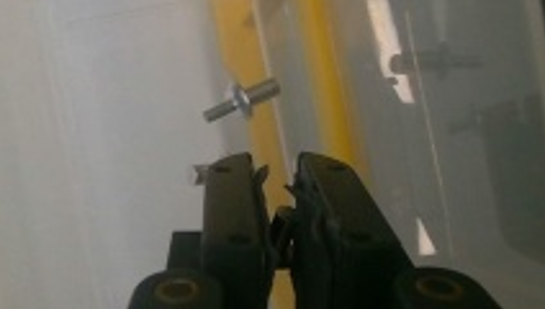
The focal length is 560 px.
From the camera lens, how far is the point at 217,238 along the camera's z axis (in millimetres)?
82

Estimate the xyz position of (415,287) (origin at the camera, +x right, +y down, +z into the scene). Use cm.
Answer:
(1.8, 1.7, 7.4)

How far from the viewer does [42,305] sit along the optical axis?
0.239 m

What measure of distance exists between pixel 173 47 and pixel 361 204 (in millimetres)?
177

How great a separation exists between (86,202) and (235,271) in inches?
7.06

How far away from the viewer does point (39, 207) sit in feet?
0.781

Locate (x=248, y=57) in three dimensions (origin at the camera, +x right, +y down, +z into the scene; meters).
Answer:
(-0.011, -0.042, 0.244)

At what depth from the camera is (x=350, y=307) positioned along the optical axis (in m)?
0.082

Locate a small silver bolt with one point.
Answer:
(242, 99)

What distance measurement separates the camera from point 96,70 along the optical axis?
242 mm

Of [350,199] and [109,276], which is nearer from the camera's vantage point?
[350,199]

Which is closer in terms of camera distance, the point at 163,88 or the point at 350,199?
the point at 350,199

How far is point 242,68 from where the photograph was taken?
0.245 m

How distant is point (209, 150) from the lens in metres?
0.252

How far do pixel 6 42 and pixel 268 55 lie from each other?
0.373 feet

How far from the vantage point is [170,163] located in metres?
0.249

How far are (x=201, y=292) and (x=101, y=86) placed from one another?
0.623 feet
